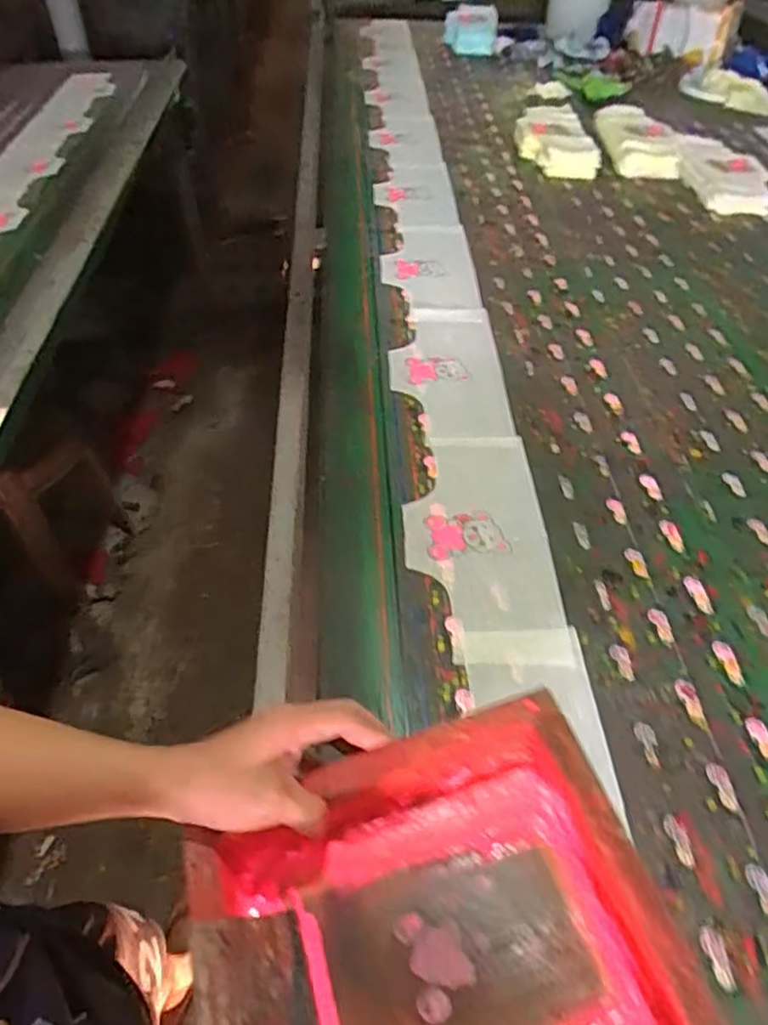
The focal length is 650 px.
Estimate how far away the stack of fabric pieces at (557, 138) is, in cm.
138.7
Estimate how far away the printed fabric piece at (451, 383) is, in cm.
90.0
